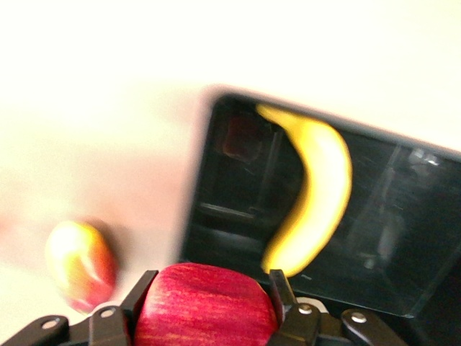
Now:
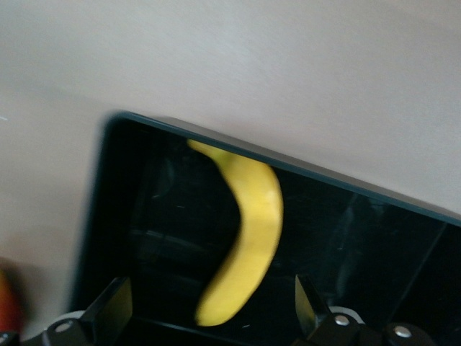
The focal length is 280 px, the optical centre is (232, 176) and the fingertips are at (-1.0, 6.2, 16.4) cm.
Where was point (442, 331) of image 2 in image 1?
out of view
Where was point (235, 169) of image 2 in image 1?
[303, 133]
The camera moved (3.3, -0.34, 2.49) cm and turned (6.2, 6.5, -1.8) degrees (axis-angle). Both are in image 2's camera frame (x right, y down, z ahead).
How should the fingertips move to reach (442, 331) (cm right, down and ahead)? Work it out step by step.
In image 1: out of view, so can't triangulate
Depth by eye ≈ 27.1 cm
Right of the camera ≈ 20.5 cm
Down from the camera ≈ 15.1 cm
From the fingertips = (right, down, depth) - fingertips = (20.5, 15.1, 27.1) - (-1.0, 6.2, 16.4) = (21.5, 8.9, 10.7) cm
Between the fingers? no
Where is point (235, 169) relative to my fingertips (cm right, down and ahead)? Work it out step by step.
In image 1: (303, 133)
Lens distortion: small
Corrected for the turn = (303, 133) rotated by (-6.2, -6.5, 1.8) degrees = (270, 166)
Shift in x = 270 - 235 = 35 px
Pixels from centre = 270 - 232 = 38 px
Depth = (focal length * move right - pixels from centre * move ahead) / shift = (280 * 3.3 - 38 * 2.49) / 35 = (924 - 94.62) / 35 = 829.38 / 35 = 23.7 cm
Right of the camera = (x - centre x) * depth / focal length = (235 - 232) * 23.7 / 280 = 0.3 cm
Down from the camera = (y - centre y) * depth / focal length = (169 - 176) * 23.7 / 280 = -0.6 cm
From the fingertips = (right, down, depth) - fingertips = (0.3, -0.6, 23.7) - (-1.0, 6.2, 16.4) = (1.3, -6.8, 7.3) cm
Between the fingers? no
